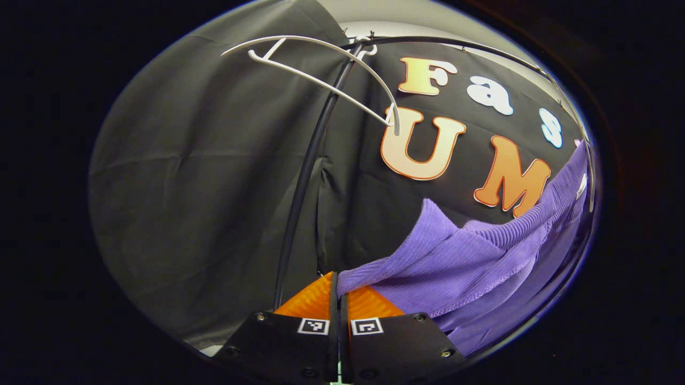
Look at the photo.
How far into the scene is the spot at pixel column 288, row 199, counting from the camera, in inches? Return JSON.
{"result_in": 26.6}
Find the distance between the spot at pixel column 391, row 241 and the spot at pixel column 327, row 232. (in inches) Return JSON.
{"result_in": 13.2}
Order the spot at pixel column 327, row 232 and the spot at pixel column 391, row 241 by distance to the camera: which is closest? Return JSON.
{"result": "spot at pixel column 391, row 241"}
How far away from the viewer does the spot at pixel column 386, row 312 sit, in inches? Return JSON.
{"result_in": 3.0}
distance from camera to the spot at pixel column 289, row 159, in inches? Return JSON.
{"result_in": 24.7}
